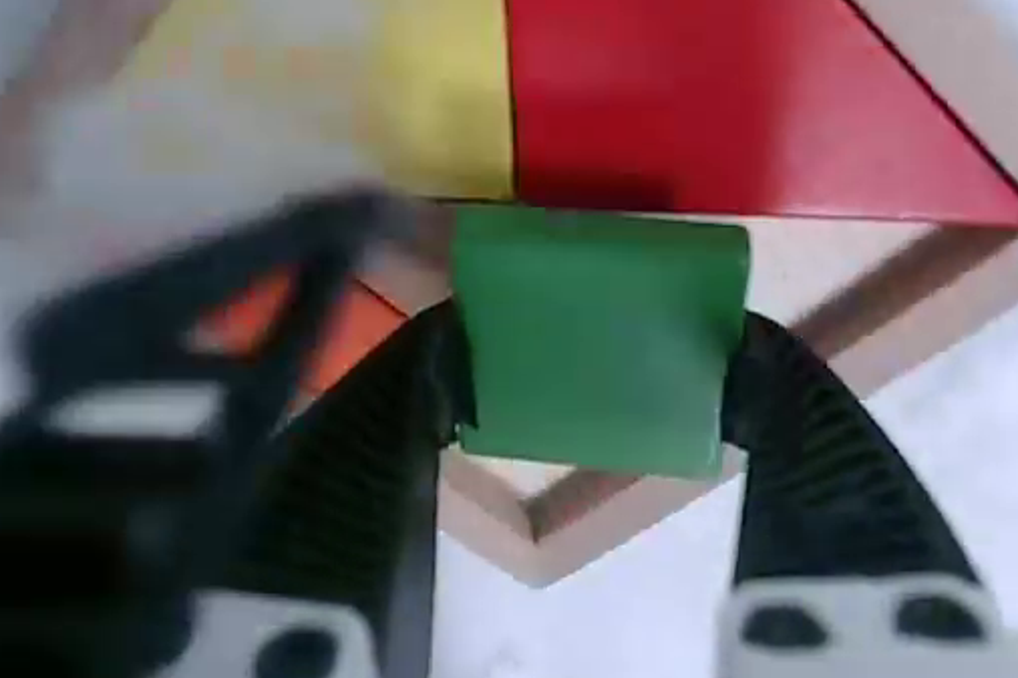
Grasp planning: width of the green square?
Probably around 3.4 cm.
Along the viewing direction, how far away is the green square?
Approximately 11.4 cm.
I'm wondering how far the green square @ (590, 377) is from the red triangle @ (679, 67).
approx 4.0 cm
